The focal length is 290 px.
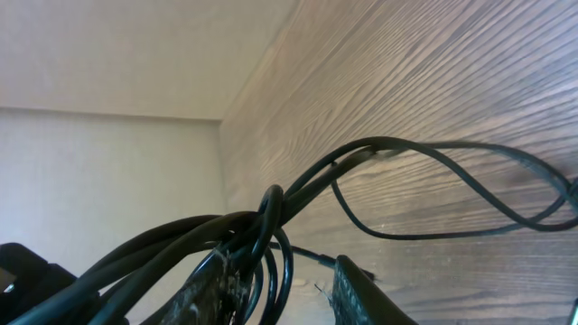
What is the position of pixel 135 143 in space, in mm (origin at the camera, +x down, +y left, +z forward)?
(-55, 496, 954)

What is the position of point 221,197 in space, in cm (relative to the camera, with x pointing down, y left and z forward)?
(12.8, 22.8, 103.1)

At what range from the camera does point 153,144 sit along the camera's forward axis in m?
0.980

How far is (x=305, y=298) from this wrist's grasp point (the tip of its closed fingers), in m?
0.557

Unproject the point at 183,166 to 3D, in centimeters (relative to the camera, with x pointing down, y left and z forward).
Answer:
(1.9, 35.2, 100.3)

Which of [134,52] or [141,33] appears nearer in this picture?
[141,33]

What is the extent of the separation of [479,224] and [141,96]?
33.31 inches

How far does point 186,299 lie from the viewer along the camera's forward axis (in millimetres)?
65

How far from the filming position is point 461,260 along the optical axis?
0.313 meters

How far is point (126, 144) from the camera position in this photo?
943mm

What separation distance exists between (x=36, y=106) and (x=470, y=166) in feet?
3.368

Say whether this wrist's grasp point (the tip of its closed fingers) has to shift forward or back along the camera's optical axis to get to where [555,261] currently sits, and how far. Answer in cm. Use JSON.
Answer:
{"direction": "forward", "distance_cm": 14.8}

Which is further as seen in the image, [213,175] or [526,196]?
[213,175]

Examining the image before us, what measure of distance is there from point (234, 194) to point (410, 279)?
68.1 centimetres

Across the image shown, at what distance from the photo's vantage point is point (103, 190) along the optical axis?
88.1 centimetres

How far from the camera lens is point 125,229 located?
874 millimetres

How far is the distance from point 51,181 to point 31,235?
151 millimetres

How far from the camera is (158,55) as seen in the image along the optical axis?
681mm

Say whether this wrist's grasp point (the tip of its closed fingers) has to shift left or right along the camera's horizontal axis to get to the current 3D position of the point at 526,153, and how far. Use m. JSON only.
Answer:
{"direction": "right", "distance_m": 0.213}

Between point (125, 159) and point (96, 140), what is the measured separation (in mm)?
103

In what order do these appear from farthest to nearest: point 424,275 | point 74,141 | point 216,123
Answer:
point 216,123, point 74,141, point 424,275

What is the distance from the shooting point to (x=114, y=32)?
23.28 inches

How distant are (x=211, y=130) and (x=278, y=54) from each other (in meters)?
0.508

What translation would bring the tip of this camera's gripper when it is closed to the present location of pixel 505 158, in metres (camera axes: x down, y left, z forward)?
(-0.037, -0.205, 0.178)

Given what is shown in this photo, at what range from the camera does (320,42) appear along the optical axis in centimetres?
52.4

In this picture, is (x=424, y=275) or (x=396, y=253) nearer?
(x=424, y=275)

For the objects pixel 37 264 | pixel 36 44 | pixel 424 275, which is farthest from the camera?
pixel 36 44
